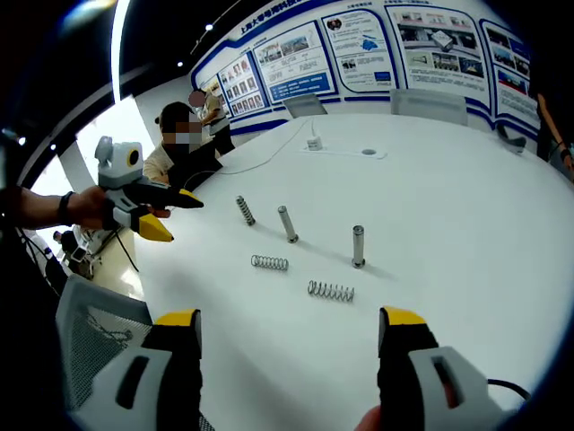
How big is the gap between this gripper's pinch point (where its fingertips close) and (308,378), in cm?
8.4

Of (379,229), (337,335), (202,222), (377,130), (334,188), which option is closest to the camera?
(337,335)

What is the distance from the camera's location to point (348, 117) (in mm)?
851

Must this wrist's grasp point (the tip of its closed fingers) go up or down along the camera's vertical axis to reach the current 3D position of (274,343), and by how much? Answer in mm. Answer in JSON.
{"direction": "down", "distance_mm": 64}

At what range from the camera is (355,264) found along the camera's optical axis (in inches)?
8.49

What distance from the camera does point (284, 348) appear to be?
16.0 cm

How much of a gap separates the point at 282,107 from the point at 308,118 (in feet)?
6.219

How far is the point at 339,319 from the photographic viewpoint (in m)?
0.172

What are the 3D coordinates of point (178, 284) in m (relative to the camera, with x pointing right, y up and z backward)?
(-0.191, -0.105, -0.269)

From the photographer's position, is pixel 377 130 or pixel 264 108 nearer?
pixel 377 130

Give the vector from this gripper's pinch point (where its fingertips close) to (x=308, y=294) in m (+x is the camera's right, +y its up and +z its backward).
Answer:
(0.016, -0.021, -0.080)

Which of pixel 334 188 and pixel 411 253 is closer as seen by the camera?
pixel 411 253

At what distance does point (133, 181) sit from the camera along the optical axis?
212 mm

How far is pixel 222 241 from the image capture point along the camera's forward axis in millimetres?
324

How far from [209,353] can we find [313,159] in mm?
487

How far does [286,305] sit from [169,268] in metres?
0.253

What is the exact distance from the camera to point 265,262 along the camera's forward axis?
0.254 metres

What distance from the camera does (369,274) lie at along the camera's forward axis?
0.660 feet

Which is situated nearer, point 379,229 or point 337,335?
point 337,335

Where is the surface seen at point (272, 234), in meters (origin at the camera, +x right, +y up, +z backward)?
(-0.030, -0.020, -0.303)

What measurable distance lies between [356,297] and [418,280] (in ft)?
0.250

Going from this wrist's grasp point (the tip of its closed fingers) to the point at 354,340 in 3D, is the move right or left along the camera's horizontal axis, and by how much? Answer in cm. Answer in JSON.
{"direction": "right", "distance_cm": 5.8}

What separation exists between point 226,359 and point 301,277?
0.137 m

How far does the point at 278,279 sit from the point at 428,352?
0.197 m

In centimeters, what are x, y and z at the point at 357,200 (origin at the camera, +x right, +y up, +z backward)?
(11.5, 3.8, -31.1)

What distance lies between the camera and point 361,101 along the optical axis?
1.747 m

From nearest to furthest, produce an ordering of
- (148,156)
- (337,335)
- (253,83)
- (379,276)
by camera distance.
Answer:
(337,335)
(379,276)
(148,156)
(253,83)
